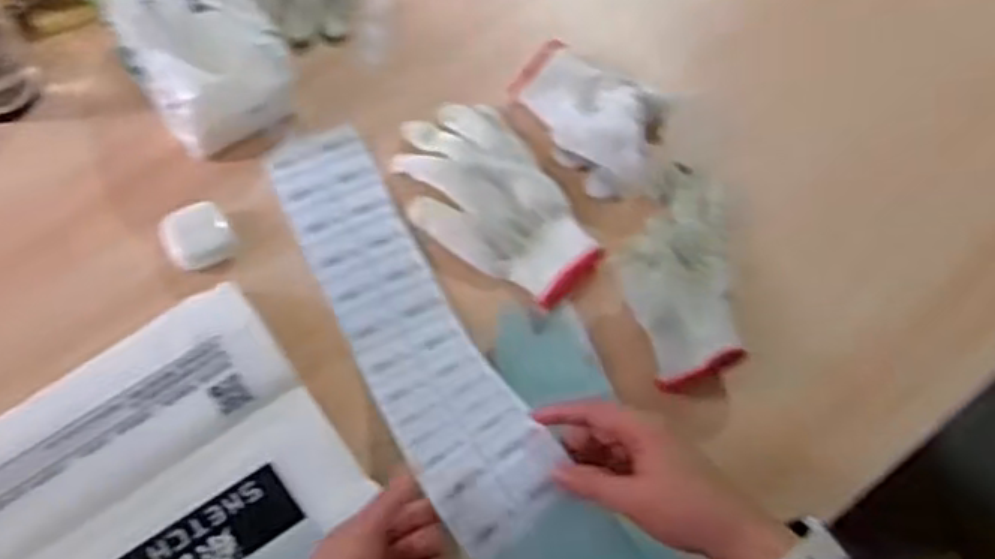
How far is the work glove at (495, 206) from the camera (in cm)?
74.5
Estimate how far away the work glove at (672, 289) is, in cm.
71.5
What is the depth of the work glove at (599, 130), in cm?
77.0
